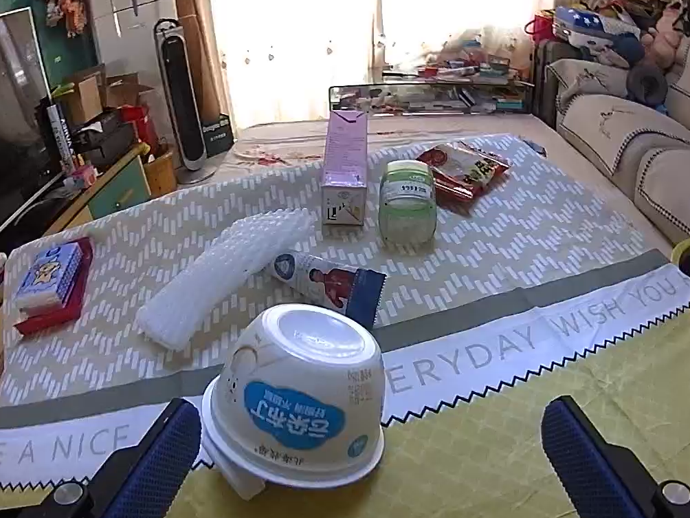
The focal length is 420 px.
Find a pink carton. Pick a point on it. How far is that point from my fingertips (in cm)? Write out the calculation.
Where the fingertips would meet: pixel (365, 399), depth ≈ 13.1 cm
Pink carton: pixel (344, 177), depth ≈ 35.2 cm
Ahead = object depth - fingertip depth = 35.2 - 13.1 = 22.1 cm
Right of the fingertips ≈ -1.8 cm
Down from the fingertips ≈ -12.9 cm
Total distance = sqrt(ahead^2 + right^2 + down^2) = sqrt(22.1^2 + (-1.8)^2 + (-12.9)^2) = 25.7 cm
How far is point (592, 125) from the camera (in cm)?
165.2
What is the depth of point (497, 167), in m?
0.421
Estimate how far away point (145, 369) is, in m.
0.262
